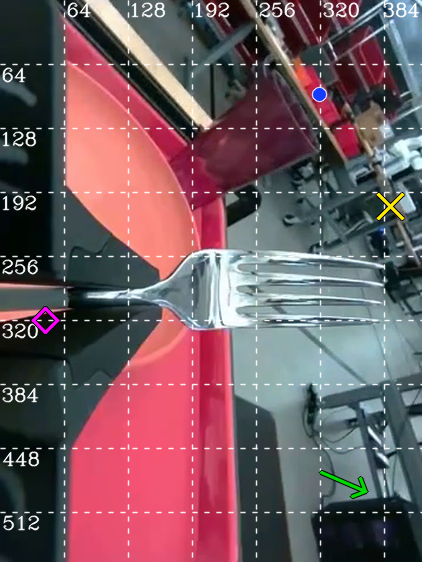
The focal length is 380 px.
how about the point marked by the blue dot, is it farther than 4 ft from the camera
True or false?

true

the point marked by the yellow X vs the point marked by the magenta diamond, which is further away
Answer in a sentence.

The point marked by the yellow X is more distant.

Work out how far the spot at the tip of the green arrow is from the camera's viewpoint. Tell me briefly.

9.7 ft.

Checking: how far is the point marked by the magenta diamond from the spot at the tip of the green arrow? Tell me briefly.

Around 11.5 ft, point to point.

